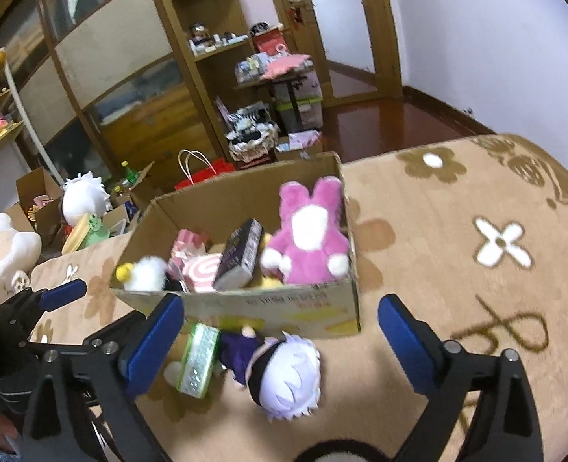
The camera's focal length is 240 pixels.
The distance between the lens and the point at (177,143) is 126 cm.
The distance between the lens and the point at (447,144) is 36 cm.
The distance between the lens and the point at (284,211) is 23 cm.
